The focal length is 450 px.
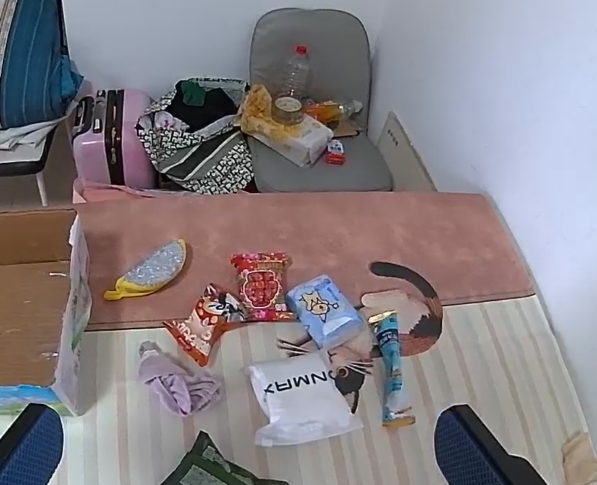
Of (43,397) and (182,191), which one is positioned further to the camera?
(182,191)

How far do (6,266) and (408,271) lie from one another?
24.73 inches

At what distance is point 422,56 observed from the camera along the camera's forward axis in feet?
3.58

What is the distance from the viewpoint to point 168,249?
615mm

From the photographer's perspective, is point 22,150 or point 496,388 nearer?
point 496,388

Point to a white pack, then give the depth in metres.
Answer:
(302, 400), 0.489 metres

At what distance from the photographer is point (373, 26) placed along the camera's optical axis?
4.225ft

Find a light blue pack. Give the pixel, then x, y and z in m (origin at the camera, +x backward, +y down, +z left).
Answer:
(324, 312), at (-0.597, 0.094, -0.036)

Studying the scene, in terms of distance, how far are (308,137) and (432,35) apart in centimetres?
45.0

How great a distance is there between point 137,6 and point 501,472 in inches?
53.60

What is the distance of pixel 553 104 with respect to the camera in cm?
67.1

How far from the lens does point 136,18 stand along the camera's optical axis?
113.9 cm

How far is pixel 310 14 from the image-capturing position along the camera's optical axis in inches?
47.79

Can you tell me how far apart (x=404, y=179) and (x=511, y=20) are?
58.6 cm

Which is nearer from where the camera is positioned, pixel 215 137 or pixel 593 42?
pixel 593 42

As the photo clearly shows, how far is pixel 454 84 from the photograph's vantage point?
969mm

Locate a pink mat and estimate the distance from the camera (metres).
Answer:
[324, 229], 0.731 metres

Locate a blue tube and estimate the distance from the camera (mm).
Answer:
(391,370), 574 mm

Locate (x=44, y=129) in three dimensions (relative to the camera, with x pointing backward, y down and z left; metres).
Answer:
(-1.145, -0.352, 0.743)

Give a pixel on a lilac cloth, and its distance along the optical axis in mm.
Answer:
(179, 384), 519 mm

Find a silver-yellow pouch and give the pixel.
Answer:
[150, 268]

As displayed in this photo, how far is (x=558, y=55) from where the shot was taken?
634 millimetres

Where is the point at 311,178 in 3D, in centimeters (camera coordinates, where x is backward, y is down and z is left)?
(-123.3, -17.8, -3.8)
